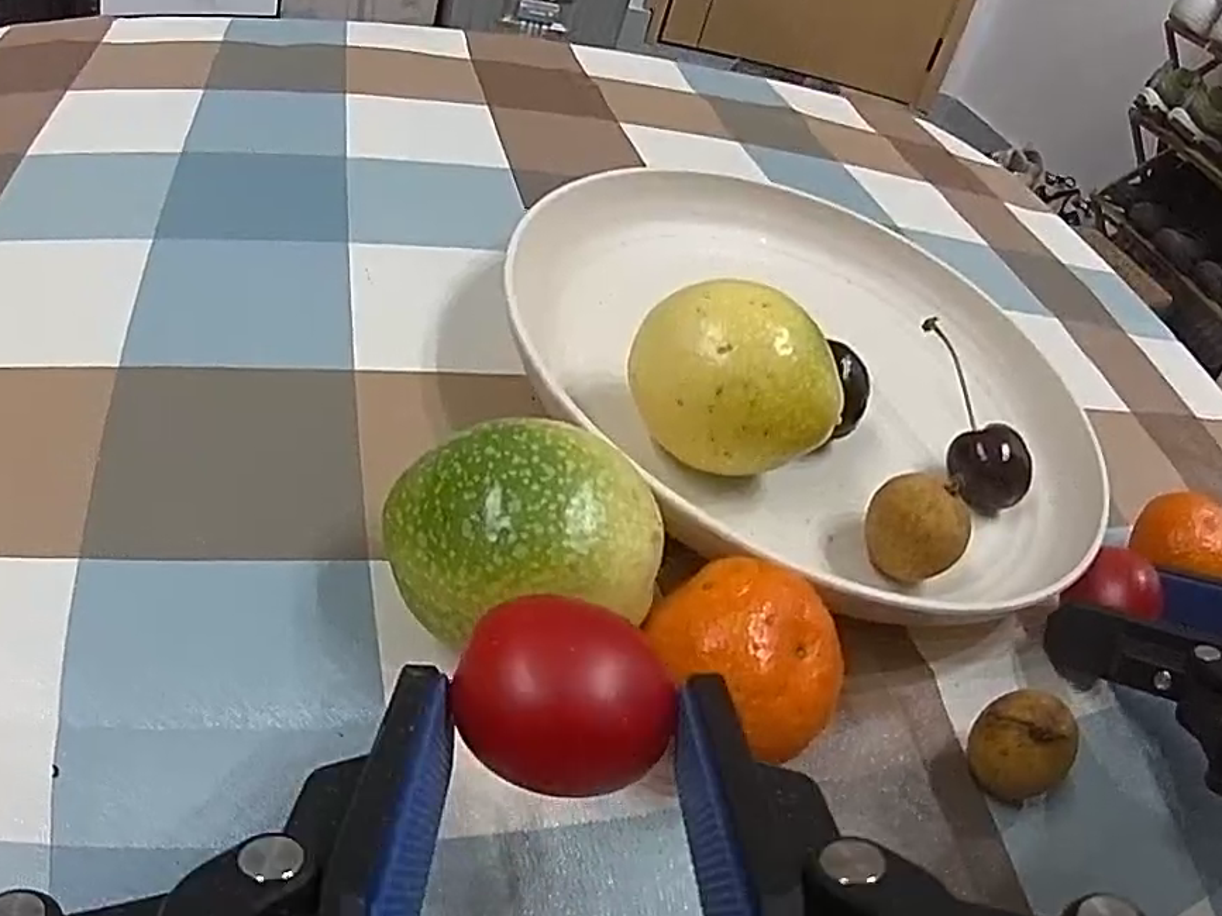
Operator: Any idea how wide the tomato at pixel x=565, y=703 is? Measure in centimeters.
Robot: about 3.1 centimeters
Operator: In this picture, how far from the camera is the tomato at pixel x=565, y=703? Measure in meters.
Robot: about 0.112 meters
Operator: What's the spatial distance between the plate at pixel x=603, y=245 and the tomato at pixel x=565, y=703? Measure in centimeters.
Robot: about 20.1 centimeters
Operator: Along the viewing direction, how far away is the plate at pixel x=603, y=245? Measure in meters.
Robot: about 0.283 meters
